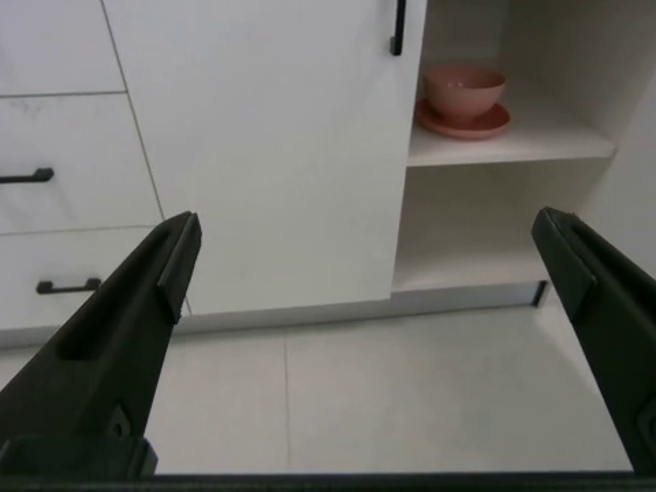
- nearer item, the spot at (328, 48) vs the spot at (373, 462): The spot at (328, 48)
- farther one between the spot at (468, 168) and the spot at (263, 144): The spot at (468, 168)
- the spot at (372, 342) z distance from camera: 91.7 cm
